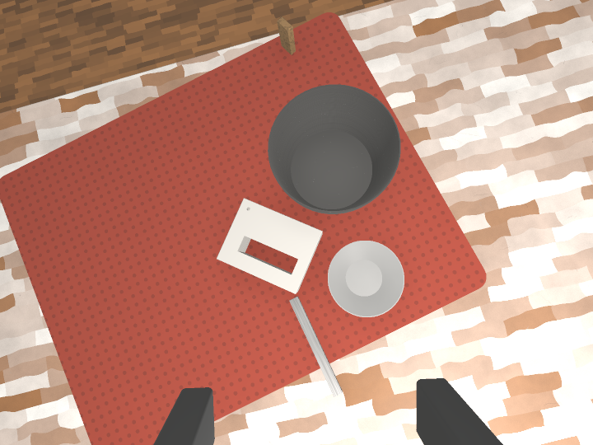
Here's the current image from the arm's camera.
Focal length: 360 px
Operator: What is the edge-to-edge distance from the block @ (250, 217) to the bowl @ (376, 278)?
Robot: 2.3 cm
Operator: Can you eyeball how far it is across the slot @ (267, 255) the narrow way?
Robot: 2.0 cm
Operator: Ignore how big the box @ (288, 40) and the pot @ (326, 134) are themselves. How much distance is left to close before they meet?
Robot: 10.3 cm
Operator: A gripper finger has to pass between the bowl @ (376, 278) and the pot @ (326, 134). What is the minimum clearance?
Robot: 3.8 cm
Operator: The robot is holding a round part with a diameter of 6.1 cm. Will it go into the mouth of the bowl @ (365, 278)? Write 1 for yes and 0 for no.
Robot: 1
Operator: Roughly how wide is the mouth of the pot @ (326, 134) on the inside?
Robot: 13.8 cm
